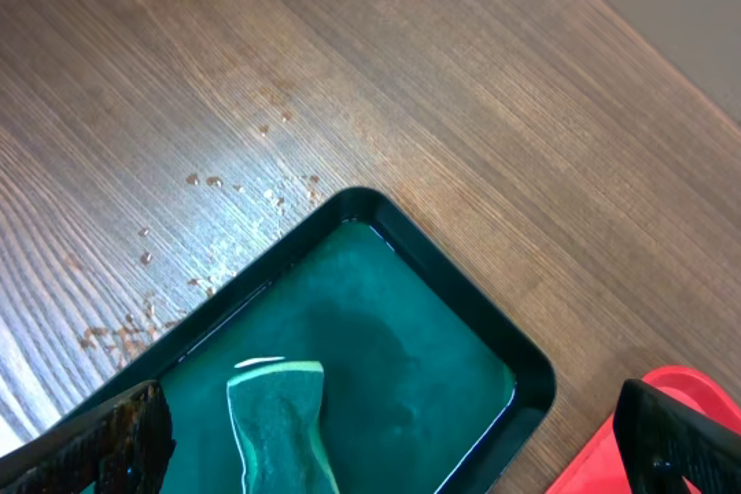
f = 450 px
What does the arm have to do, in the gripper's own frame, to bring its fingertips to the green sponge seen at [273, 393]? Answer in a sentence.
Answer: Move 6.9 cm to the left, 11.4 cm down and 12.1 cm forward.
